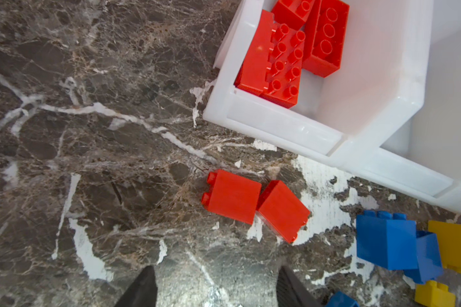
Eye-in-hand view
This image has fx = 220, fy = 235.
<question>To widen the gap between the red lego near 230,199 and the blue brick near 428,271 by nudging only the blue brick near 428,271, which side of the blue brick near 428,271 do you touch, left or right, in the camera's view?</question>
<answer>Left.</answer>
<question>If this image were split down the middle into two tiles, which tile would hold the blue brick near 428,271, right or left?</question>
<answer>Right.</answer>
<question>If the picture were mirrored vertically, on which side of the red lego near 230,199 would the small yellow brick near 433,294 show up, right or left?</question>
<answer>Right.</answer>
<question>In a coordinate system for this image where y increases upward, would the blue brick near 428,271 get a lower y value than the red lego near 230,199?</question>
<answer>Yes.</answer>
